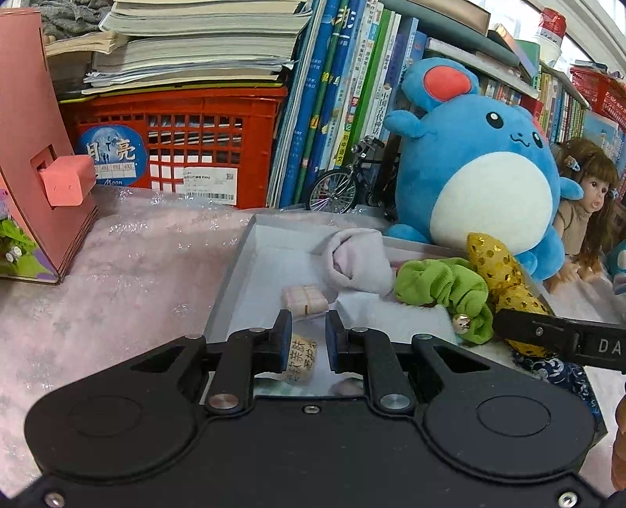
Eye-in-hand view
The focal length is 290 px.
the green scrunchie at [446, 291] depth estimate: 7.2 inches
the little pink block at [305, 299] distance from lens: 8.0 inches
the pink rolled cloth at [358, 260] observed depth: 8.3 inches
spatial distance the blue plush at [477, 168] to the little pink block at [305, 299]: 7.4 inches
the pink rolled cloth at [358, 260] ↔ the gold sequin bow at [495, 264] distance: 4.1 inches
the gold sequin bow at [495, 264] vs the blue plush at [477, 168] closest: the gold sequin bow
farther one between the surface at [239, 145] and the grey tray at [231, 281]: the surface at [239, 145]
